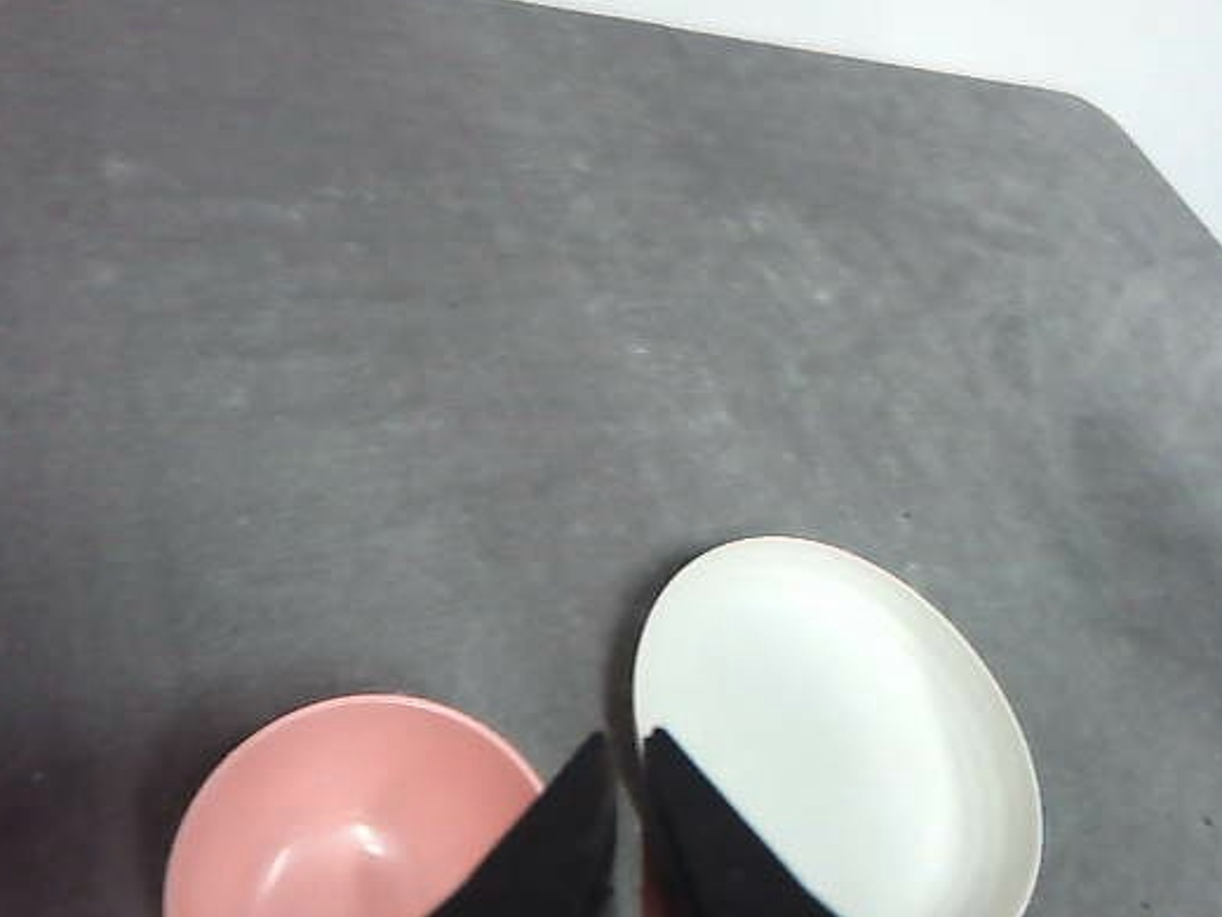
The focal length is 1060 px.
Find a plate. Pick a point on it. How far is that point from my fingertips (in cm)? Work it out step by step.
Where the fingertips would meet: pixel (639, 763), depth ≈ 12.3 cm
Plate: pixel (835, 706), depth ≈ 49.7 cm
Forward = object depth - fingertip depth = 49.7 - 12.3 = 37.4 cm
Right of the fingertips ≈ 9.4 cm
Down from the fingertips ≈ 6.3 cm
Straight-line distance = √(forward² + right² + down²) = √(37.4² + 9.4² + 6.3²) = 39.1 cm
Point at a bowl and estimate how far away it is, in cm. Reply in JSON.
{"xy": [344, 821], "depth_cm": 36.8}
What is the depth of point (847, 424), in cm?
63.1
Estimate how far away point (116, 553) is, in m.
0.40
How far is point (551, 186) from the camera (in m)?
0.65
